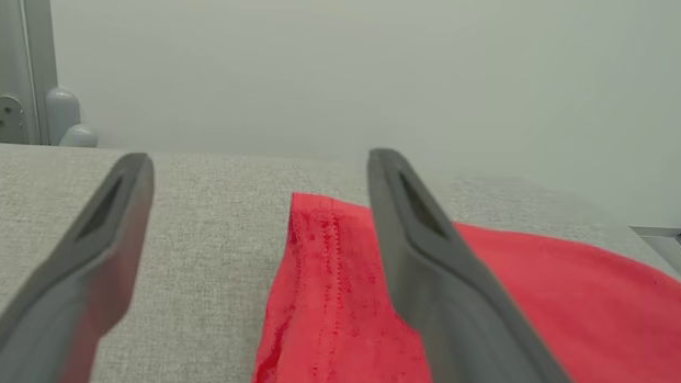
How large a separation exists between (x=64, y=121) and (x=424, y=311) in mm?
648

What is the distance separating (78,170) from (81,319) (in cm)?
27.5

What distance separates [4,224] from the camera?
0.253m

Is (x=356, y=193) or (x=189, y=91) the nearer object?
(x=356, y=193)

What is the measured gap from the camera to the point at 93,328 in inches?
2.90

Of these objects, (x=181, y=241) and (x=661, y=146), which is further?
(x=661, y=146)

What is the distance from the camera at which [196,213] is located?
29.6 centimetres

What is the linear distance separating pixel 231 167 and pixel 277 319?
14.8 centimetres

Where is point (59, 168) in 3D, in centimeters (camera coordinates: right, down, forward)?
(-17.1, -1.2, 30.7)

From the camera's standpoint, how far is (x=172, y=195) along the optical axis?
1.003ft

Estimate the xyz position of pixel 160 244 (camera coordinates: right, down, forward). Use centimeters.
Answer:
(-9.2, 2.8, 27.0)

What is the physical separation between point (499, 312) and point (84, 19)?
1.978 ft

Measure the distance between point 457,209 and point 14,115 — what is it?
1.750ft

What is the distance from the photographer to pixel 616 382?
186 millimetres

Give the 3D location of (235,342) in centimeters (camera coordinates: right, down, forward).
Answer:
(-4.5, 6.4, 23.3)

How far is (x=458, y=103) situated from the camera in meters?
0.711

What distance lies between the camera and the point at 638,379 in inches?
7.39

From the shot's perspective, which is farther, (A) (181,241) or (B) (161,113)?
(B) (161,113)

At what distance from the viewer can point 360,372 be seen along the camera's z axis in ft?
0.600

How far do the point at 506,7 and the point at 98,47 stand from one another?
18.70 inches

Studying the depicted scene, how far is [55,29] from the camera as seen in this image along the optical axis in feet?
1.823

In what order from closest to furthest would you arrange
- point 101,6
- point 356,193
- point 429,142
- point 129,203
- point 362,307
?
point 129,203 < point 362,307 < point 356,193 < point 101,6 < point 429,142

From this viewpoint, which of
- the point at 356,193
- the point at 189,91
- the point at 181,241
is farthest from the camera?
the point at 189,91
